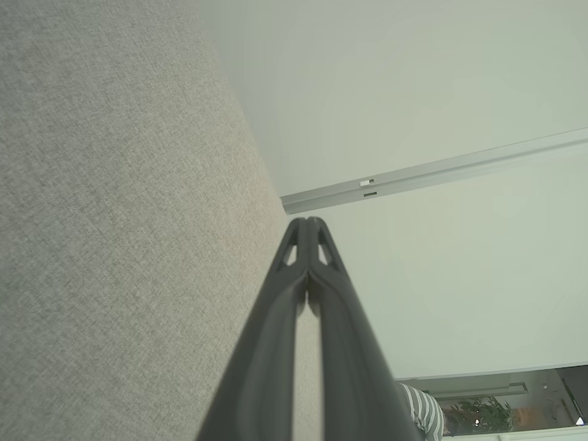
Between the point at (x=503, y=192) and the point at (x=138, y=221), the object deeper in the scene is the point at (x=503, y=192).
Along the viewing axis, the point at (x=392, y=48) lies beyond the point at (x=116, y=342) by 15.7 in.
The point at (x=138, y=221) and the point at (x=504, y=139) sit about 28.5 in from each other.
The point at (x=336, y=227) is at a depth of 33.3 in.
